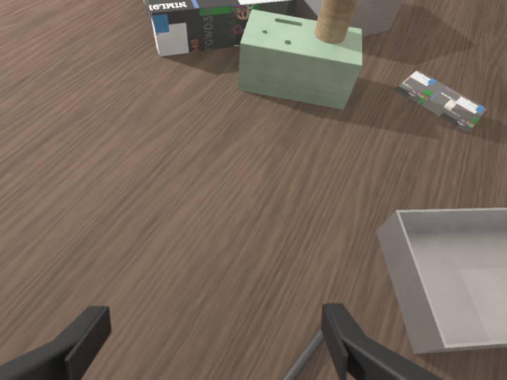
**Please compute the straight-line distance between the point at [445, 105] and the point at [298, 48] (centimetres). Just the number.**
17.8

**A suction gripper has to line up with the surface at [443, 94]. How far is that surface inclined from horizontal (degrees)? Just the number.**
0

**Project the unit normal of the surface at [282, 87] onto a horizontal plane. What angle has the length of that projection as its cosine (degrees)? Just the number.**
0

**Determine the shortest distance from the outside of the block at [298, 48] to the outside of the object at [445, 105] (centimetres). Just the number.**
5.7

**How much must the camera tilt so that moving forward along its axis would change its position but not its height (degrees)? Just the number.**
57

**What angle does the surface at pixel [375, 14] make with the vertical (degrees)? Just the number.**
0

